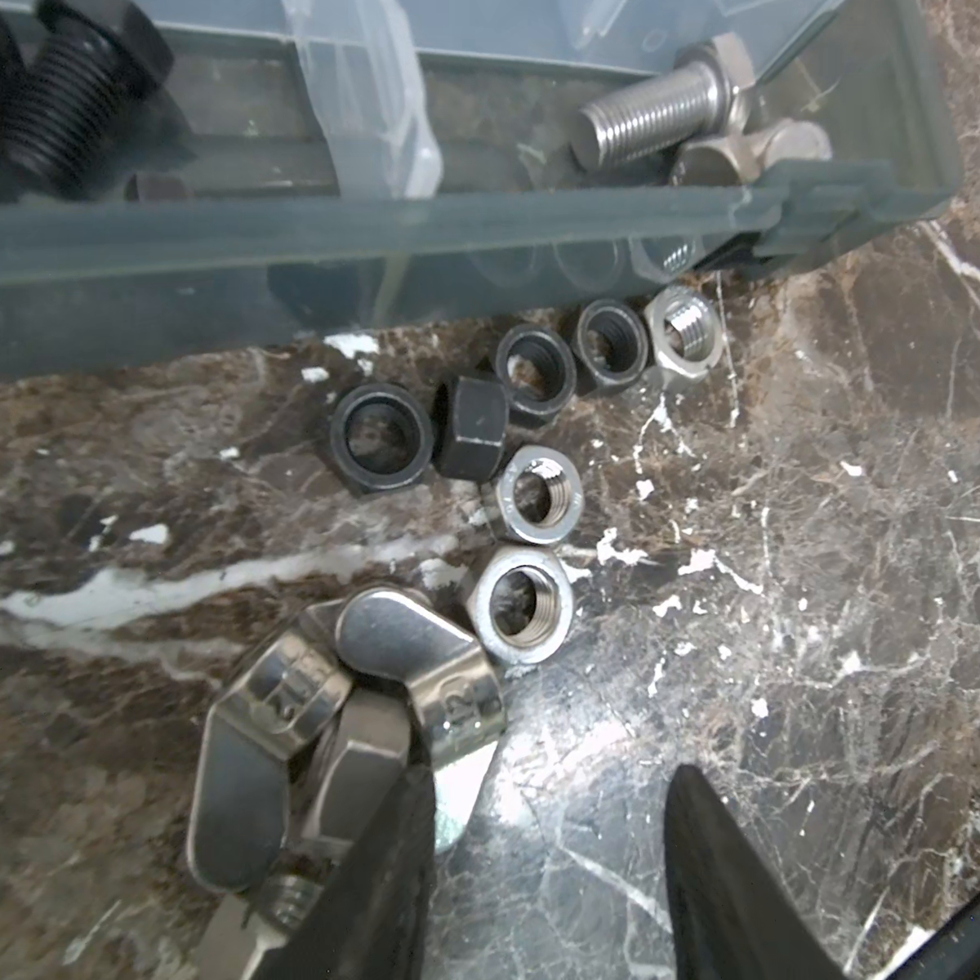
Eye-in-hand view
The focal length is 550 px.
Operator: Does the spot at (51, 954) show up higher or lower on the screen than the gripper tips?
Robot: lower
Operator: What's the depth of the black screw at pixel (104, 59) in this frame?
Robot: ~3.7 in
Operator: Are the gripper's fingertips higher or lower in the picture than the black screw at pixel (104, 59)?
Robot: lower
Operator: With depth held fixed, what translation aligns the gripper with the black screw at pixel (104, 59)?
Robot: 2.9 in to the left; 4.2 in up
